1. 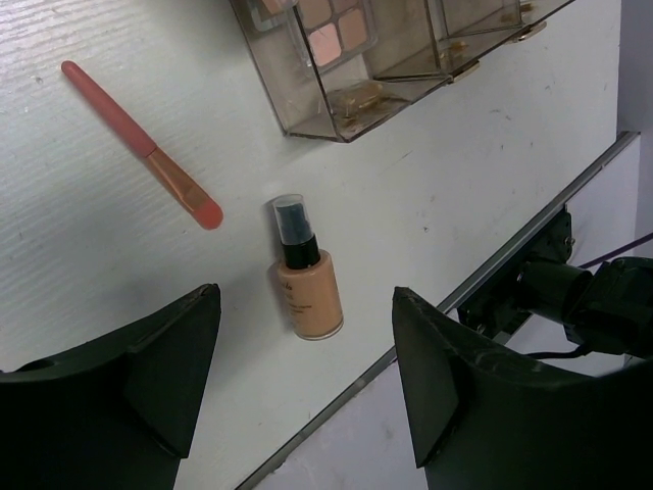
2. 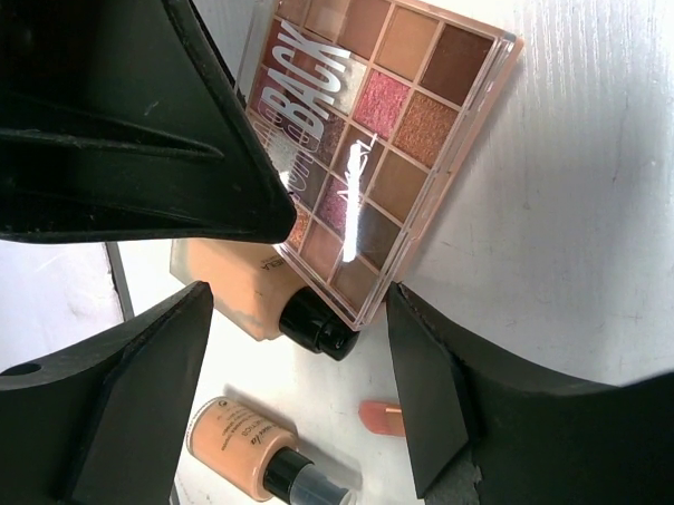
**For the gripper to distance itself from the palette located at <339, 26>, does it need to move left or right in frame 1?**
Left

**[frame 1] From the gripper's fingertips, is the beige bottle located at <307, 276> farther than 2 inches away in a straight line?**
Yes

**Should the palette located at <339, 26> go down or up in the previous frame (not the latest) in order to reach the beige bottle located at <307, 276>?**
Down

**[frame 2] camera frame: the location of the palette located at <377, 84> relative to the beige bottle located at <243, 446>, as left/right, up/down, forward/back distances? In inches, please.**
2.3 inches to the right, 6.1 inches up and 3.1 inches back

